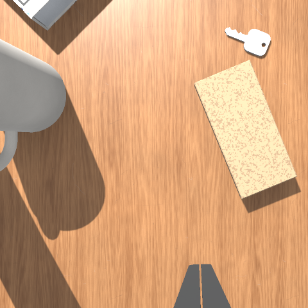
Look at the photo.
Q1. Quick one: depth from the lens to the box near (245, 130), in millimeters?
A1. roughly 308 millimeters

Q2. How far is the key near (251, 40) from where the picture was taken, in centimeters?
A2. roughly 32.1 centimeters

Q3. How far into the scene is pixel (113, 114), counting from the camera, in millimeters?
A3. roughly 344 millimeters

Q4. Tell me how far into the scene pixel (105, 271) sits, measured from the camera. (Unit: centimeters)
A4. roughly 35.0 centimeters

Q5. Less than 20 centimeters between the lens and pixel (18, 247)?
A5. no

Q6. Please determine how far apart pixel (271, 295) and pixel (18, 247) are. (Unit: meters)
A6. roughly 0.248 meters

